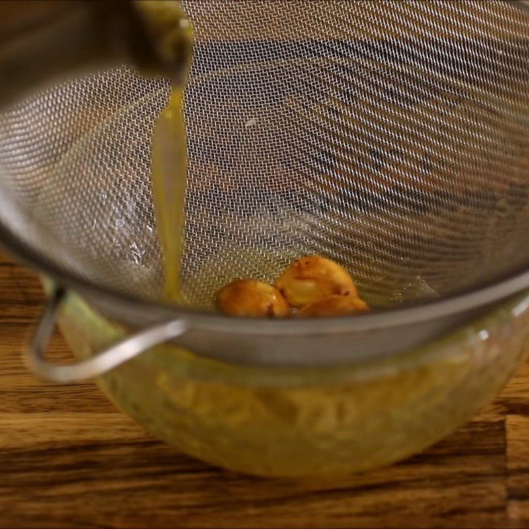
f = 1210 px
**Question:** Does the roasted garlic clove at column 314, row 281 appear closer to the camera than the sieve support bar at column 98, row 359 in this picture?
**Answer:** No.

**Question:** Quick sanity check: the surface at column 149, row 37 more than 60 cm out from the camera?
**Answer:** No.

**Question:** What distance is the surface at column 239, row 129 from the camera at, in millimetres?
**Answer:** 422 mm.

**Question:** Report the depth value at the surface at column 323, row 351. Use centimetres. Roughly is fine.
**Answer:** 29 cm.

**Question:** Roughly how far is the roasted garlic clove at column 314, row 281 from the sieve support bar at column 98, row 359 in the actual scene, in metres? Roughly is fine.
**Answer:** 0.12 m.

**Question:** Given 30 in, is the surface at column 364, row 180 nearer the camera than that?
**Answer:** Yes.

